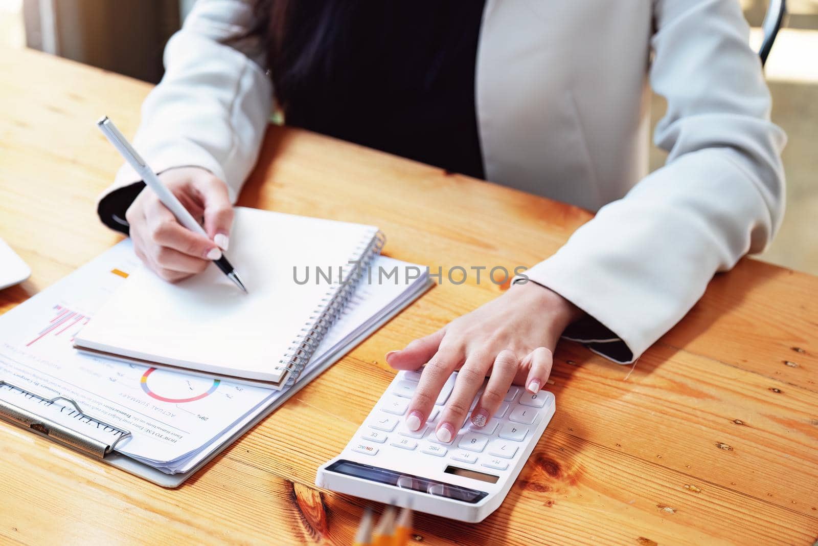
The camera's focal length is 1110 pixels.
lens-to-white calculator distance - 24 in.
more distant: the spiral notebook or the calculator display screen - The spiral notebook.
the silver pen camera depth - 30 in.
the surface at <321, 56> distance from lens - 39 in.
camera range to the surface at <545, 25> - 36 in.
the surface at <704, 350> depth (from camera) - 29 in.
